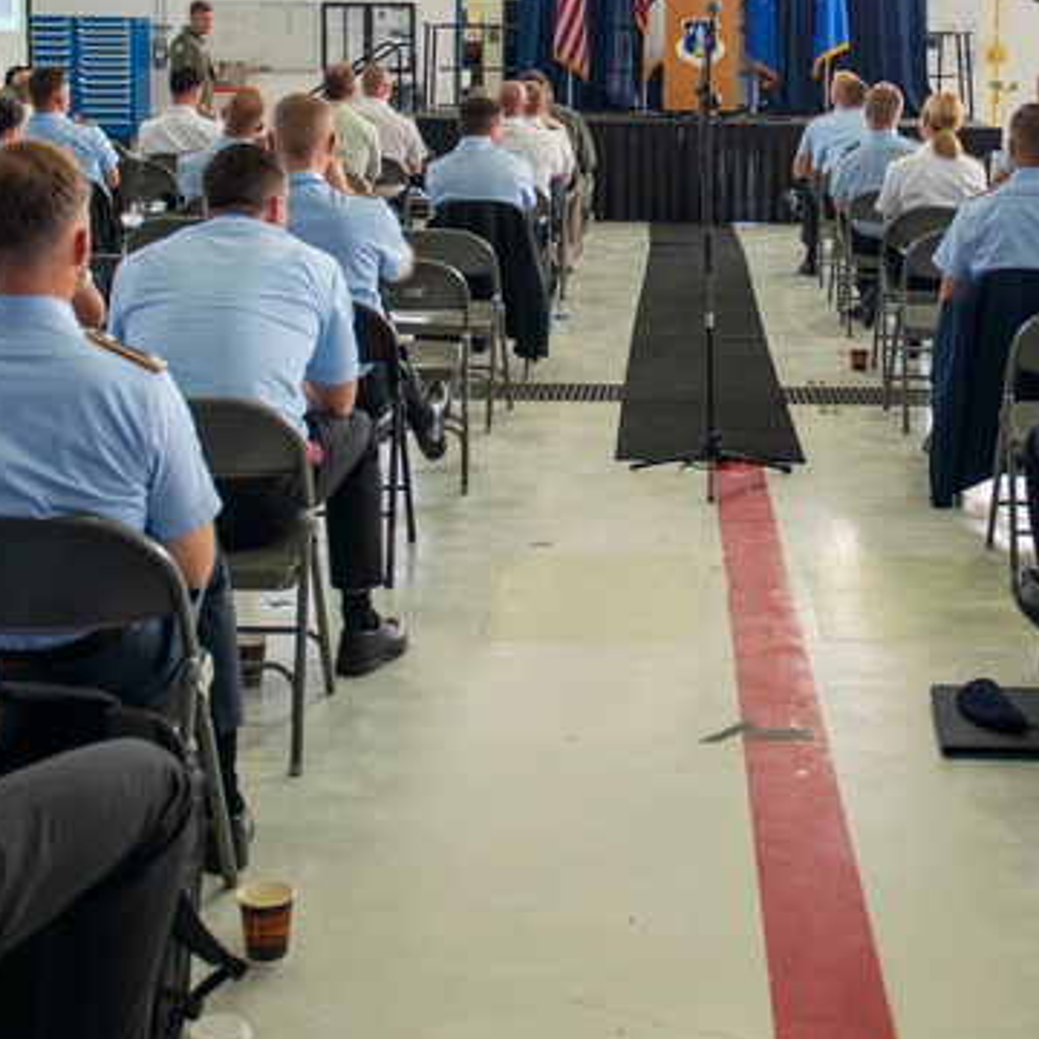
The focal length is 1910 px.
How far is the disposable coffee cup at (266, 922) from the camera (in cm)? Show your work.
Edge pixels: (266, 880), (266, 963)
Actual span ≈ 13.6 cm
Span in pixels = 963 - 880 = 83 px
Depth = focal length · actual span / span in pixels = 1910 · 13.6 / 83 = 313.0 cm
